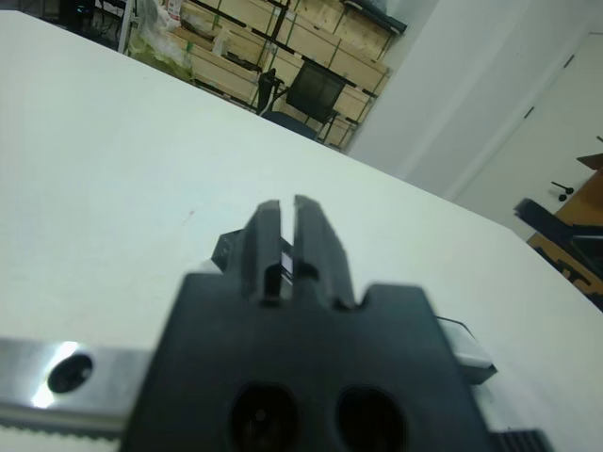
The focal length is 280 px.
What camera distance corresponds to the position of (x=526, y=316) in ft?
1.290

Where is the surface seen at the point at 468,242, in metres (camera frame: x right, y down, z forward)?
(0.362, 0.029, 0.554)

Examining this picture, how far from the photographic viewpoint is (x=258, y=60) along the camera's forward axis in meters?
3.009

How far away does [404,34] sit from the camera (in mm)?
2842

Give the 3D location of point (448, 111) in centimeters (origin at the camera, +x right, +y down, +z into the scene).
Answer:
(172.1, -124.0, 295.1)

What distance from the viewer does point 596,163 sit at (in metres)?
2.057

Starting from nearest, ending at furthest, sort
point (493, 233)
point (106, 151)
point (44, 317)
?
point (44, 317) < point (106, 151) < point (493, 233)

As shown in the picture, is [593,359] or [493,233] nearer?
[593,359]

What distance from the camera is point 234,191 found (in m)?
0.319

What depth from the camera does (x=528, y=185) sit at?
2.646 metres

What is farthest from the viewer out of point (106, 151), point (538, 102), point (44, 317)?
point (538, 102)

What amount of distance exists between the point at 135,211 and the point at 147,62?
261.8 centimetres

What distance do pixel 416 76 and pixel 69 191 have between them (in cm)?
335.0

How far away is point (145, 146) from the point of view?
318 millimetres

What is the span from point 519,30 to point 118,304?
3833mm

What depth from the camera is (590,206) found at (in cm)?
197.3

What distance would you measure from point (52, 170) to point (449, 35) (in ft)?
11.348

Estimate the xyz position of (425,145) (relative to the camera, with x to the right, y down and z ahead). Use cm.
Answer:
(155.9, -93.1, 313.8)

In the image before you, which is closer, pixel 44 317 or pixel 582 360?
pixel 44 317

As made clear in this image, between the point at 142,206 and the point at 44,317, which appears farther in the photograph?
the point at 142,206

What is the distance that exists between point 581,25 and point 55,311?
426.6 cm

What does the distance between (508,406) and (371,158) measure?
327.2cm

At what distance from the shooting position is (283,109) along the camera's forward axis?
2961 mm
